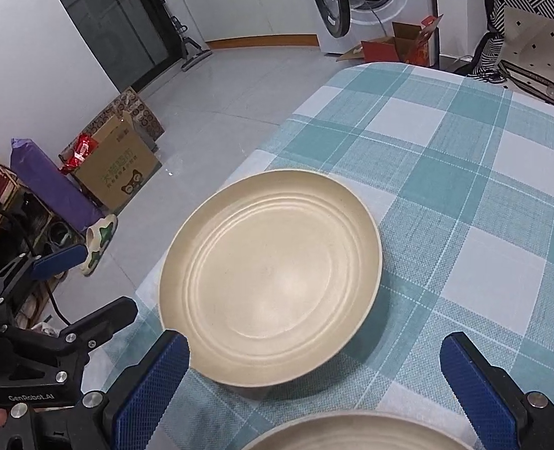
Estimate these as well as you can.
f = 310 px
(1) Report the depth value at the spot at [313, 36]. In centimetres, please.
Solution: around 152.7 cm
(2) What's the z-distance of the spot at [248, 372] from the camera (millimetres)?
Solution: around 210 mm
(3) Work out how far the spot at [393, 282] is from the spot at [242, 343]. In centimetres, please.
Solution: around 13.1 cm
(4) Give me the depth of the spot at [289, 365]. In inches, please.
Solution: around 7.9 in
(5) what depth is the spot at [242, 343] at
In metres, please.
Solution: around 0.237 m
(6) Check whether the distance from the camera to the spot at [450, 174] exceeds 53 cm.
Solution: no
